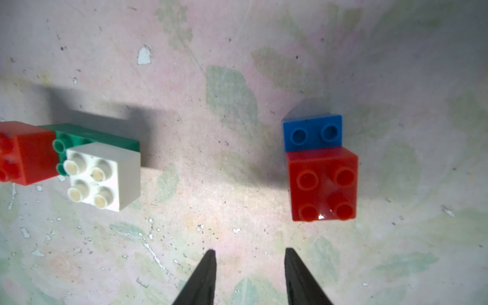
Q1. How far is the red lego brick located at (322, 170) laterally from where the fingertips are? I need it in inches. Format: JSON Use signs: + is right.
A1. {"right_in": 1.4}

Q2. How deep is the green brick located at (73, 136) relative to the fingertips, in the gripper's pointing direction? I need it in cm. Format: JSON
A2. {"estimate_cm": 4.6}

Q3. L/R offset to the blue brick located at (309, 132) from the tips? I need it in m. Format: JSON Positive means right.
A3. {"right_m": 0.035}

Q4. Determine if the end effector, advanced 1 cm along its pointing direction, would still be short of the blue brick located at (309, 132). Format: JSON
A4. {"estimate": true}

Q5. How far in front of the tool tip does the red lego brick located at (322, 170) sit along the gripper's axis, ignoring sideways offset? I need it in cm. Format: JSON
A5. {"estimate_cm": 0.8}

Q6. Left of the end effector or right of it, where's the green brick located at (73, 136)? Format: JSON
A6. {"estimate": "left"}

